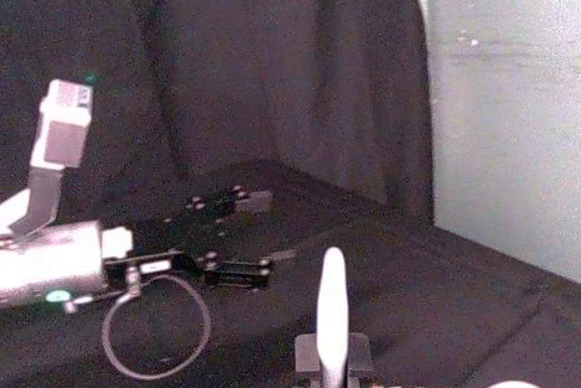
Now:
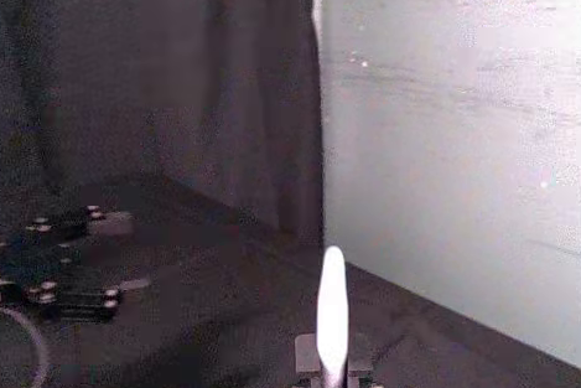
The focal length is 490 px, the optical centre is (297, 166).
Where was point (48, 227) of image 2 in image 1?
[202, 205]
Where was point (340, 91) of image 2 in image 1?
[448, 70]
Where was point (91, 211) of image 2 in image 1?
[237, 191]
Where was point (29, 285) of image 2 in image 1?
[196, 255]
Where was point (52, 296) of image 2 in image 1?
[215, 265]
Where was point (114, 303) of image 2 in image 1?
[267, 271]
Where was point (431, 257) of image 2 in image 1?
[551, 236]
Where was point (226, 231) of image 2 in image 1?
[345, 210]
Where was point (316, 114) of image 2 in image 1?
[424, 95]
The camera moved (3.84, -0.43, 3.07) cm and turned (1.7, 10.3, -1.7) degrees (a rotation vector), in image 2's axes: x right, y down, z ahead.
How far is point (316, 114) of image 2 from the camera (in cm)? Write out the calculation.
Same point in image 1: (424, 95)
Lens distortion: small
Corrected for the turn = (424, 95) rotated by (-1.7, -10.3, 1.7) degrees = (335, 114)
Parallax in x = 335 - 316 = 19 px
Pixels from centre = 335 - 297 = 38 px
Depth = (focal length * move right - pixels from centre * move ahead) / parallax = (490 * 3.84 - 38 * 3.07) / 19 = (1881.6 - 116.66) / 19 = 1764.94 / 19 = 92.9 cm
